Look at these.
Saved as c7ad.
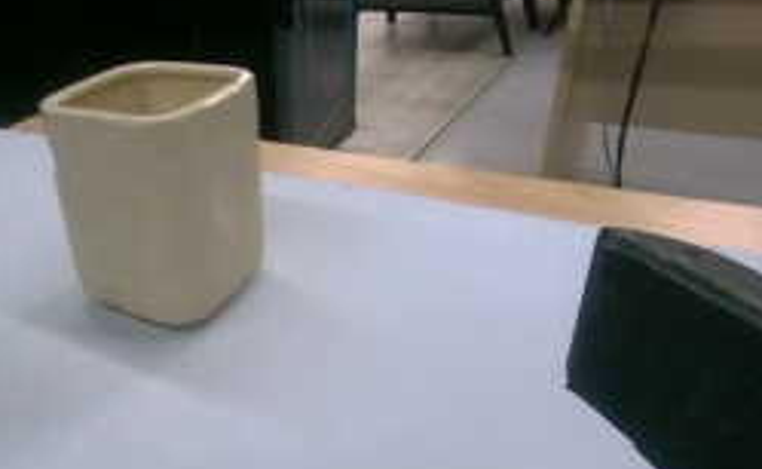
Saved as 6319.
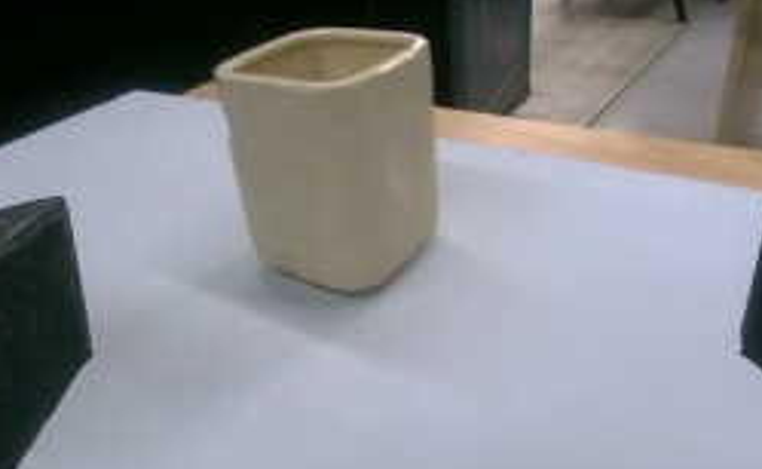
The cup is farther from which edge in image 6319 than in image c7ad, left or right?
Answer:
left
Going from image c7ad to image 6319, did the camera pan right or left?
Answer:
left
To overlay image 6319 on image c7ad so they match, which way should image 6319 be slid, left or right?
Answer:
left
